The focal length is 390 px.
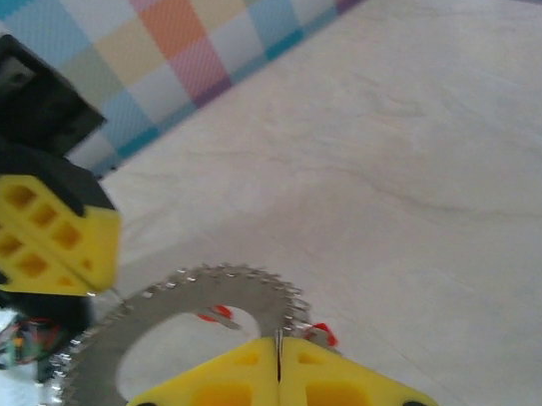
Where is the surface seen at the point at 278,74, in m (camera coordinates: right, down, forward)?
(0.014, -0.219, 0.672)

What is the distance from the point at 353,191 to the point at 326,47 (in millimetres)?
339

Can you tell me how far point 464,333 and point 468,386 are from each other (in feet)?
0.130

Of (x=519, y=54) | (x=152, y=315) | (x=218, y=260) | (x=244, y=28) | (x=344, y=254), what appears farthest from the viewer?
(x=244, y=28)

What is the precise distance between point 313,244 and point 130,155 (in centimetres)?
49.7

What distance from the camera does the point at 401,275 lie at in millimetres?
352

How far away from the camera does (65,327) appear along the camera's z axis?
0.465 m

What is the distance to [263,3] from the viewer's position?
73.1cm

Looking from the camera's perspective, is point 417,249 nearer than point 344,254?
Yes

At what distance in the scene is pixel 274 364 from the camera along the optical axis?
0.076 meters

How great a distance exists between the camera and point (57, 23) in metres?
0.604

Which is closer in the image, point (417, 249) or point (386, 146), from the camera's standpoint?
point (417, 249)

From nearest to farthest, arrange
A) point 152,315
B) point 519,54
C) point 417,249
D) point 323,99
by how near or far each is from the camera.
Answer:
point 152,315
point 417,249
point 519,54
point 323,99

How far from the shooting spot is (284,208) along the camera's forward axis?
462 mm

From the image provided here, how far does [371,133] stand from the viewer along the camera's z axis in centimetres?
48.9

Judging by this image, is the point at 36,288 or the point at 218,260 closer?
the point at 36,288

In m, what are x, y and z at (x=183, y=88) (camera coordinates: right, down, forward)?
(-0.166, -0.217, 0.746)

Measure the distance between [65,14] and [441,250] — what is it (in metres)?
0.627

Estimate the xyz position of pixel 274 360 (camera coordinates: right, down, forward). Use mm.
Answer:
(1, 32, 78)

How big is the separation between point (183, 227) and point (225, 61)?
391 millimetres

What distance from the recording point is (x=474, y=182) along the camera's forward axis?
0.387m

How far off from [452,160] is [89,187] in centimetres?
36.2

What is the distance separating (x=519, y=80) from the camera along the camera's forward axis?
17.74 inches
